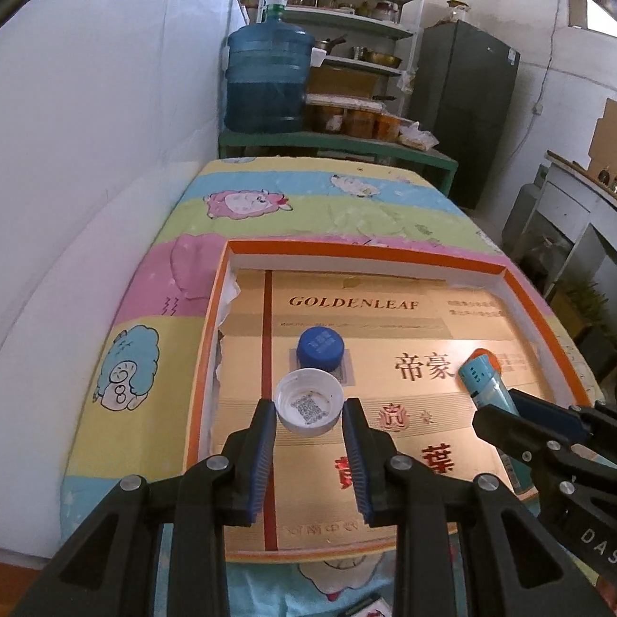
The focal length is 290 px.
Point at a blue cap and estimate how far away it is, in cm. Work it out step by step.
Location: (321, 349)
Edges: (297, 344), (344, 352)
Span in pixels = √((344 - 297)² + (352 - 344)²) = 48 px
Physical span ≈ 3.0 cm
Distance = focal length · physical span / span in pixels = 290 · 3.0 / 48 = 18.1 cm
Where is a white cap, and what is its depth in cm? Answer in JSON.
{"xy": [310, 401], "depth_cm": 12.7}
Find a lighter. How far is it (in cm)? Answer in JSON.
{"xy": [487, 385], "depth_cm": 13.4}
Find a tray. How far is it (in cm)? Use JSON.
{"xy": [520, 291], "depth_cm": 25.0}
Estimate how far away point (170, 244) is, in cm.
28.5
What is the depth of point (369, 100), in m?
0.739
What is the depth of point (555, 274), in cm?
100.7
